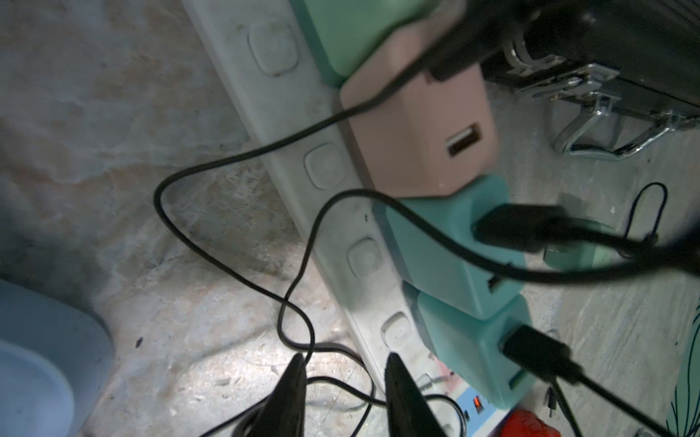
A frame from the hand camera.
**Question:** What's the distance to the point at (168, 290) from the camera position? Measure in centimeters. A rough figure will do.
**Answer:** I'd say 11 cm.

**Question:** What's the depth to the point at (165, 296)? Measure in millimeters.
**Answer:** Estimated at 111 mm.

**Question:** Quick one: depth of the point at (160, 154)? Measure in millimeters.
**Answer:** The depth is 103 mm.

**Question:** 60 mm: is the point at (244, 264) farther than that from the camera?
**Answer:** yes

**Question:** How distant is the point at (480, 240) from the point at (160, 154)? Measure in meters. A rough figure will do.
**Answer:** About 0.12 m, straight-line.

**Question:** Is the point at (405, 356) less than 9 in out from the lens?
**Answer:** yes

